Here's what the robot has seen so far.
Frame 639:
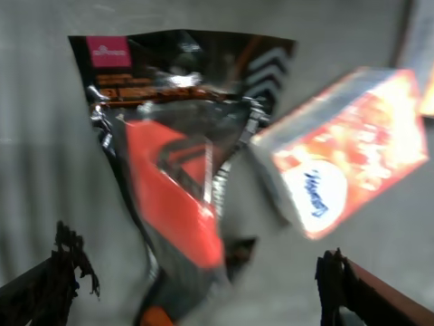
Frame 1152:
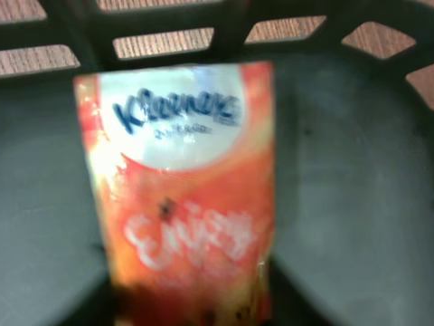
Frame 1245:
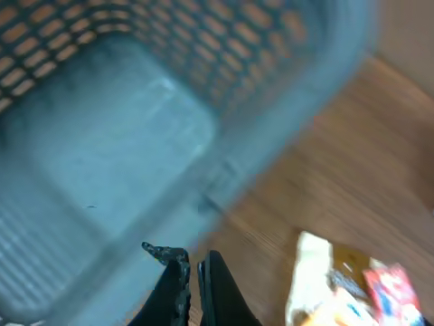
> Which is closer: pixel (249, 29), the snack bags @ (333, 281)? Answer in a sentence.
Pixel (249, 29) is nearer.
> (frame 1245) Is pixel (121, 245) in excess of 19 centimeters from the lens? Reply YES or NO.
YES
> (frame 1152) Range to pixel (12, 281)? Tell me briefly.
9.8 centimeters, roughly.
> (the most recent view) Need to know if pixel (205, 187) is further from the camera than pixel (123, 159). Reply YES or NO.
NO
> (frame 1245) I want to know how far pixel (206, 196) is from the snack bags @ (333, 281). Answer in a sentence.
I'd say 33.5 centimeters.
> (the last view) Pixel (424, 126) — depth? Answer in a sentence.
Pixel (424, 126) sits about 51.0 centimeters away.
